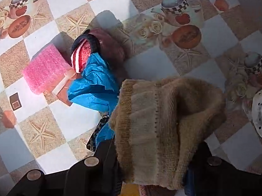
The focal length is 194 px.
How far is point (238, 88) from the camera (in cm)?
30.2
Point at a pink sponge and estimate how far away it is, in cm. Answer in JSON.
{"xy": [46, 69], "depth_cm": 25.1}
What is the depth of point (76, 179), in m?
0.066
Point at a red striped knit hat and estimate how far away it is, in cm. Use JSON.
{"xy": [93, 50], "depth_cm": 24.1}
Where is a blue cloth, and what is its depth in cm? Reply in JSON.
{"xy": [93, 88], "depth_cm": 23.5}
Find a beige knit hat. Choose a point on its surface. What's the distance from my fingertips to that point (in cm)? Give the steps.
Where the fingertips would meet: at (151, 126), depth ≈ 13.1 cm
Beige knit hat: at (165, 129), depth ≈ 8.3 cm
Ahead = object depth − fingertip depth = 8.3 − 13.1 = -4.8 cm
Right of the fingertips ≈ 0.6 cm
Down from the fingertips ≈ -1.2 cm
Straight-line distance = √(ahead² + right² + down²) = √((-4.8)² + 0.6² + (-1.2)²) = 5.0 cm
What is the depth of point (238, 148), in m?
0.278
